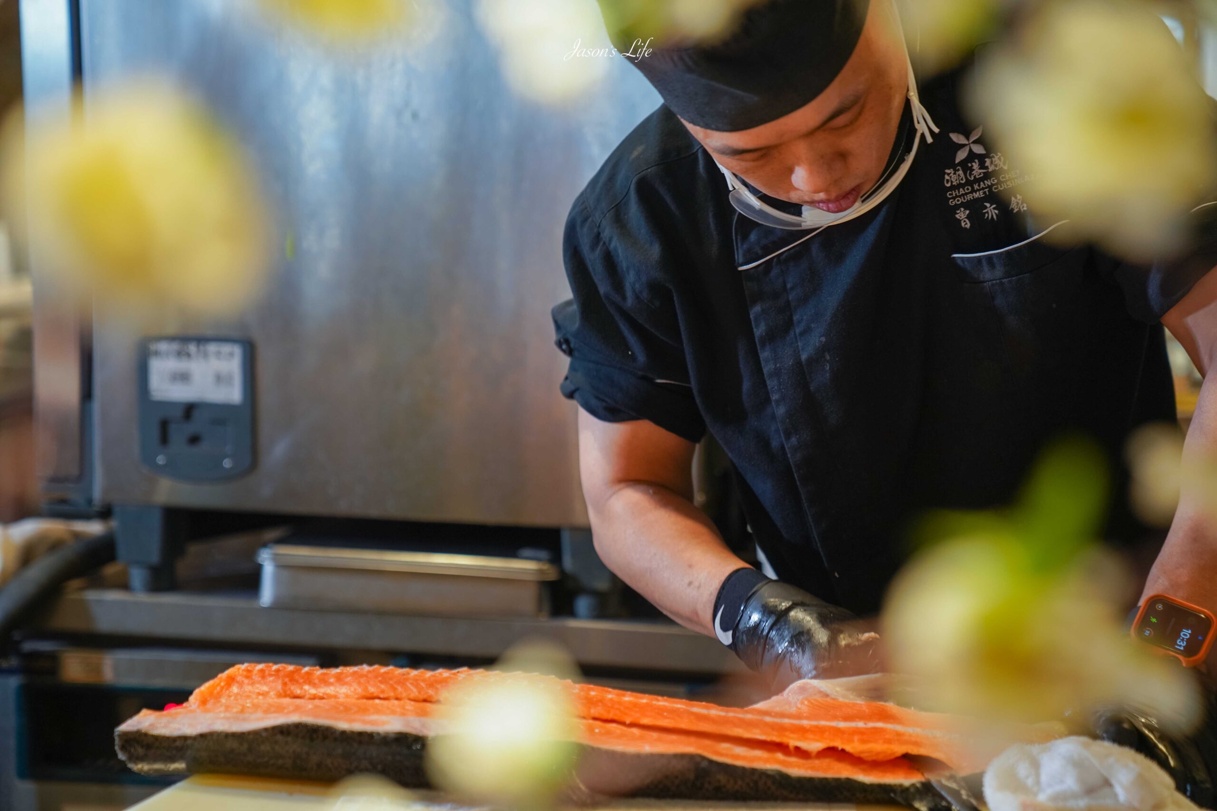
est. length of the smartwatch at (x=1174, y=629) (cm): 5.7
width across the smartwatch at (x=1174, y=629) (cm): 3.9
the metal tray at (x=402, y=583) compared to the smartwatch at (x=1174, y=629), nearer: smartwatch
dist the smartwatch at (x=1174, y=629) to the black glove at (x=790, y=631) (cm): 27.2
